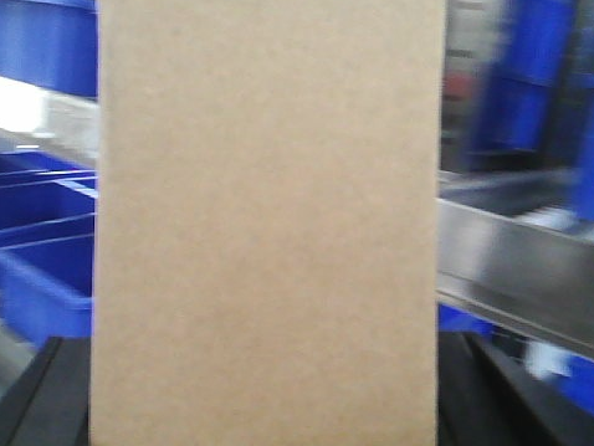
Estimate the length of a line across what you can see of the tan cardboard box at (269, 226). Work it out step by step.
True span ≈ 4.6 cm
Edge pixels: (98, 223), (434, 230)
Span in pixels = sqrt((434 - 98)^2 + (230 - 223)^2) = 336 px
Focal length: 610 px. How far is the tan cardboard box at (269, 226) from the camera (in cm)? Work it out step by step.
Distance from the camera = focal length * true span / span in pixels = 610 * 4.6 / 336 = 8.4 cm
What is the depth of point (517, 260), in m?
0.565
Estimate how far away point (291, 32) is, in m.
0.082
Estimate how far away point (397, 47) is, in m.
0.083
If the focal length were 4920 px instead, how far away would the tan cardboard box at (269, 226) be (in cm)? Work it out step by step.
Distance from the camera = focal length * true span / span in pixels = 4920 * 4.6 / 336 = 67.4 cm
